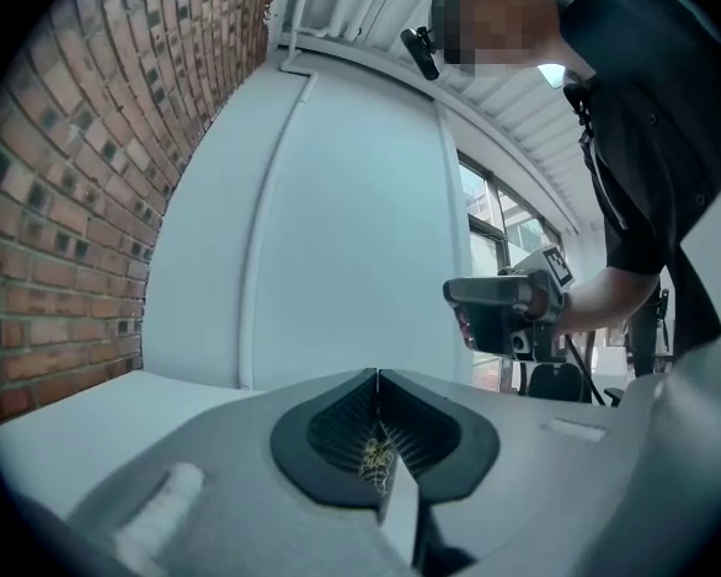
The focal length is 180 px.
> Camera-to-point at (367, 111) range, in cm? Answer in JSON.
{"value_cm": 80.3}
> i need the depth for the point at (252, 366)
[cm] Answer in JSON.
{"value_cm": 54.0}
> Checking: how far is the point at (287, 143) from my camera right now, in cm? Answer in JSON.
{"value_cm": 63.1}
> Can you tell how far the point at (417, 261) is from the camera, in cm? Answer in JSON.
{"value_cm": 79.1}
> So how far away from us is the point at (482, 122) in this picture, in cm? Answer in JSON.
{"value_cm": 111.5}
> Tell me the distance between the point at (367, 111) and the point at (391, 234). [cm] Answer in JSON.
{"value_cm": 78.2}
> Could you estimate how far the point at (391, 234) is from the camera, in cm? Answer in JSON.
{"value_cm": 76.2}
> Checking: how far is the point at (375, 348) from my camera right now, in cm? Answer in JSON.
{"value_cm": 68.7}
